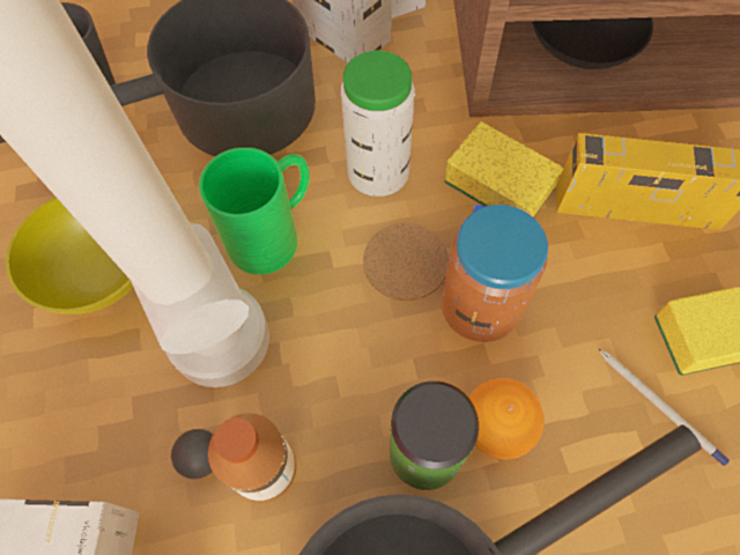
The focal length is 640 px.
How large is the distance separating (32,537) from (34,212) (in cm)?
31.3

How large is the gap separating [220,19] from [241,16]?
2.4cm

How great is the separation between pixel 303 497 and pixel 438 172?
14.63 inches

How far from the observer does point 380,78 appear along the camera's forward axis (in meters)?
0.576

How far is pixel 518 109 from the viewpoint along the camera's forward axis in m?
0.739

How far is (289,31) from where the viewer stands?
738 mm

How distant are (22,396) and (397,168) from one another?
0.423 metres

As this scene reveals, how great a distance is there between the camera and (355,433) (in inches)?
23.23

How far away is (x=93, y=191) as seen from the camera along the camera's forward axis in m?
0.343

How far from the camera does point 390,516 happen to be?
1.818 ft

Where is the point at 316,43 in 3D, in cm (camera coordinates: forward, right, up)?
(80.3, -6.7, 29.4)

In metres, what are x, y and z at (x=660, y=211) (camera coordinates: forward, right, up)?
(0.659, 0.305, 0.070)

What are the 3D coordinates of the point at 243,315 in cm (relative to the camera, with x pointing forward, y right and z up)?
(52.1, -10.2, -3.1)

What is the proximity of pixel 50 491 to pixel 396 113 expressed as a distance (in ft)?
1.499

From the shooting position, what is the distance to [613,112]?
748mm

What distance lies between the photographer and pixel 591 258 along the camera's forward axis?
2.180 feet

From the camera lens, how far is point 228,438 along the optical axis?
46.1 centimetres

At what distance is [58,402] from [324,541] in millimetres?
290
